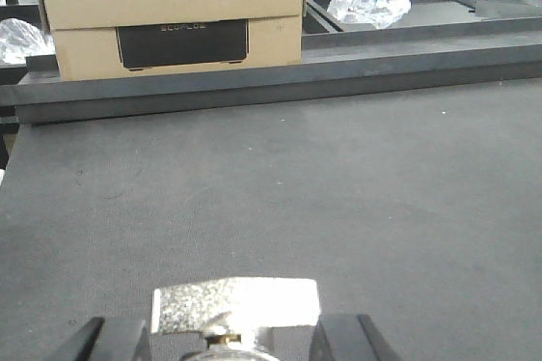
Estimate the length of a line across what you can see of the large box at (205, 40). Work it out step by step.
Physical size ~ 46.7 cm
Edges: (54, 40), (300, 40)
Size in the image = 300 - 54 = 246 px
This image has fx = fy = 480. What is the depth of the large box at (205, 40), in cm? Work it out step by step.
Distance = focal length * physical size / size in the image = 480 * 46.7 / 246 = 91.1 cm
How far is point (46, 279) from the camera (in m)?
0.597
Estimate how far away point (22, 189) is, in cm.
76.3
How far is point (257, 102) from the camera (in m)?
0.994
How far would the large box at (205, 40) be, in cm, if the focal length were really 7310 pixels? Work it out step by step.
Distance = focal length * physical size / size in the image = 7310 * 46.7 / 246 = 1387.7 cm
